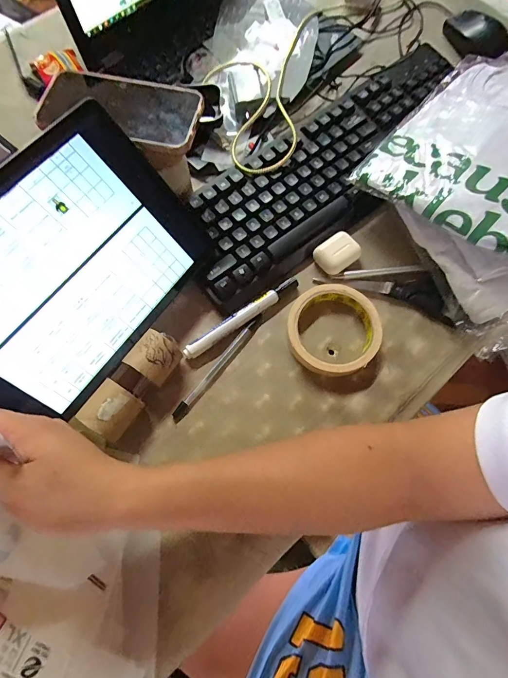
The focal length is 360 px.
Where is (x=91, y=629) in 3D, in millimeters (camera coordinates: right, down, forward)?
(-130, 231, 286)

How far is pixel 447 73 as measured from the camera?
18.08 inches

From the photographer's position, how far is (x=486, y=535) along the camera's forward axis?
246 millimetres

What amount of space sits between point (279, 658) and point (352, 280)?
480 mm

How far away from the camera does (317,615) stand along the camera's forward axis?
1.544ft

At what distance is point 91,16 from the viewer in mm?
440

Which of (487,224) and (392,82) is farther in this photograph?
(392,82)

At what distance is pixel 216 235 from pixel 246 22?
34.8 centimetres

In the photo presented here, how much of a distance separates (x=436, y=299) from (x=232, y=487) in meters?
0.286

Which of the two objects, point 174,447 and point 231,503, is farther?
point 174,447

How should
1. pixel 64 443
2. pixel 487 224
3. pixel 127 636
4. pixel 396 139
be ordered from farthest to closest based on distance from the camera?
pixel 396 139 → pixel 487 224 → pixel 127 636 → pixel 64 443

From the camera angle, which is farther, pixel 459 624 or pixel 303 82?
pixel 303 82

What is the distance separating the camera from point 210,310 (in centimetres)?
39.0

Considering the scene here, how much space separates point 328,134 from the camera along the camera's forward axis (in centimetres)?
43.2

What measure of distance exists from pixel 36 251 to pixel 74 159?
0.270 ft

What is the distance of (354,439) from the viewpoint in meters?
0.282

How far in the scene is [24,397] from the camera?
28.9 cm

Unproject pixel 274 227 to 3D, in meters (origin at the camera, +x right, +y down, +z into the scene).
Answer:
(0.023, -0.123, 0.398)

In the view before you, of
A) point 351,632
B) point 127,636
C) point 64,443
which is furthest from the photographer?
point 351,632

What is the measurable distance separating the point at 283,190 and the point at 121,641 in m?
0.449

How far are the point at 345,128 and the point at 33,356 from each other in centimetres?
42.0

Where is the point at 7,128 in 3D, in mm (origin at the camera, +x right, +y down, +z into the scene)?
(-322, -275, 470)

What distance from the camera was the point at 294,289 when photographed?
15.63 inches
